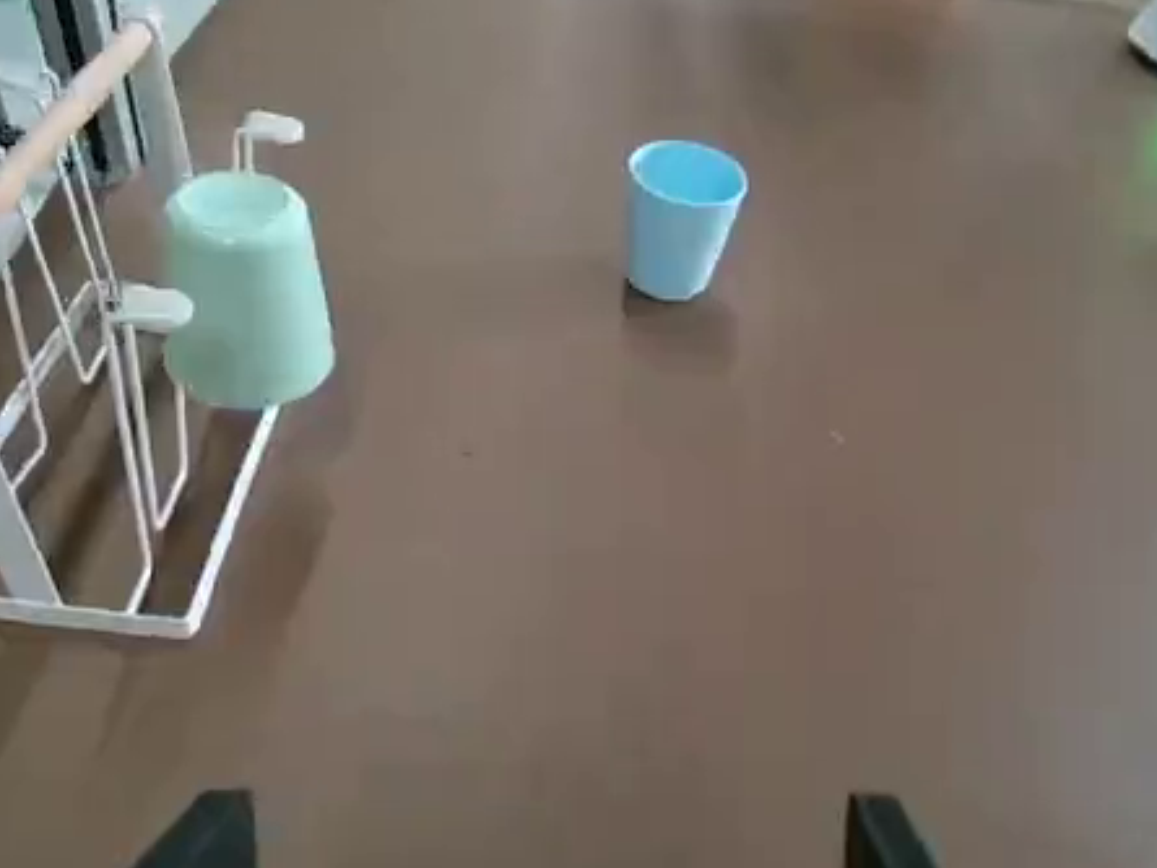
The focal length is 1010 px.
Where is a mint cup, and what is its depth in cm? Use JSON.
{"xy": [250, 287], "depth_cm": 41.3}
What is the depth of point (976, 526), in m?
0.581
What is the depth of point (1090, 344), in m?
0.722
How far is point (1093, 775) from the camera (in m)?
0.479
